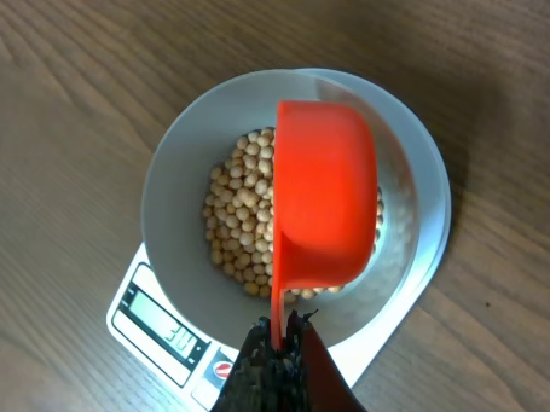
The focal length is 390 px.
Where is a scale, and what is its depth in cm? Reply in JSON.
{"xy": [186, 359], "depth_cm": 24.5}
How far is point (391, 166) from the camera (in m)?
0.154
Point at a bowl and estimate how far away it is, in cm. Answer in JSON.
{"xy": [235, 109], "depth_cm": 18.2}
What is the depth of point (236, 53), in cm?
25.6
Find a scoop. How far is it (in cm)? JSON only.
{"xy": [324, 156], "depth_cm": 10.6}
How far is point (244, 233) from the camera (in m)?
0.199
